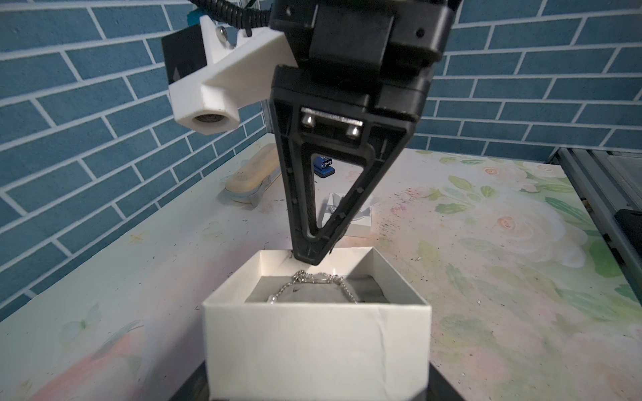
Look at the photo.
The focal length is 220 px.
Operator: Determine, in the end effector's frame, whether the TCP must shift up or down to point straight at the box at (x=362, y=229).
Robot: down
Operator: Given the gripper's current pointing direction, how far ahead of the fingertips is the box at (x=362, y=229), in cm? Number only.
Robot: 24.1
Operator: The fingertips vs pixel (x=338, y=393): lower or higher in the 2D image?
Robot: higher
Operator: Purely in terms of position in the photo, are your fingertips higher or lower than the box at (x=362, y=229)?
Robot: lower
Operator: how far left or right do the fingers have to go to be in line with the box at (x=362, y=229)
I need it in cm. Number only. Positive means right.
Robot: 7.5
